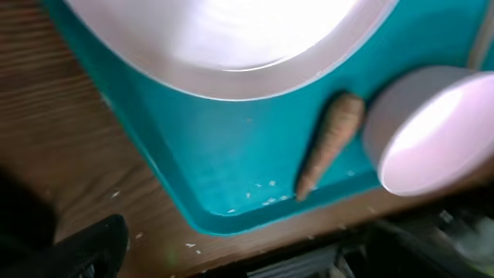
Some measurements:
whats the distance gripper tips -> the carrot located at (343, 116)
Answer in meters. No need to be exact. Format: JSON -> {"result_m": 0.13}
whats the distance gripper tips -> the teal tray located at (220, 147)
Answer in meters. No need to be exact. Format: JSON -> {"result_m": 0.12}
